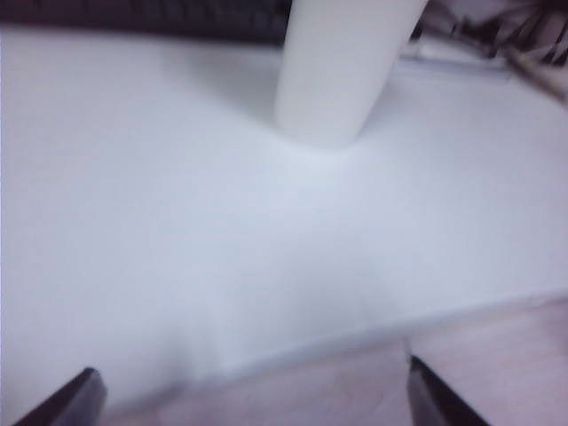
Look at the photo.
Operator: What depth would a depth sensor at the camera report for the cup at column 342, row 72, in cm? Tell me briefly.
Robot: Somewhere near 25.7 cm.
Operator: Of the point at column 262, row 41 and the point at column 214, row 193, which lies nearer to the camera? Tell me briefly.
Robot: the point at column 214, row 193
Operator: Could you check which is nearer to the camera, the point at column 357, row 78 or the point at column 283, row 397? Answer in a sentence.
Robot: The point at column 283, row 397 is nearer.
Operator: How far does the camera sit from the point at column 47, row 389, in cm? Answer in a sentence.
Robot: That's 15.1 cm.
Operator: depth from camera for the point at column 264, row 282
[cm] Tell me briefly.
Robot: Somewhere near 20.9 cm.
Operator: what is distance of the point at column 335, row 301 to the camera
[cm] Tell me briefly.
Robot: Looks like 21.2 cm.
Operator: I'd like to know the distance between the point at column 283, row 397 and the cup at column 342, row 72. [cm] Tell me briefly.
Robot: Close to 19.2 cm.
